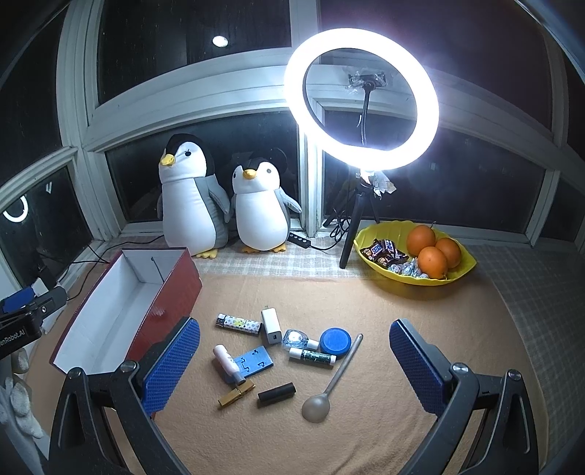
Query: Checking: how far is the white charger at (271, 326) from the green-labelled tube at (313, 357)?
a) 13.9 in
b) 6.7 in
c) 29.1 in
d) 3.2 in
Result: d)
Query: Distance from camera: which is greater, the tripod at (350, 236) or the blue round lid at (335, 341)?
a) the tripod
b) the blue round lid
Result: a)
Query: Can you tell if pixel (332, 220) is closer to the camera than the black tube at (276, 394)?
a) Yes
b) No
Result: b)
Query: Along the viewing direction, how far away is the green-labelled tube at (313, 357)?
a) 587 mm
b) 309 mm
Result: b)
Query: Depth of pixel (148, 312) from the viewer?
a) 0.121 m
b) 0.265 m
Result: b)
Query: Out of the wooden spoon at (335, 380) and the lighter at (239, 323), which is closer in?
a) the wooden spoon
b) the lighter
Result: a)
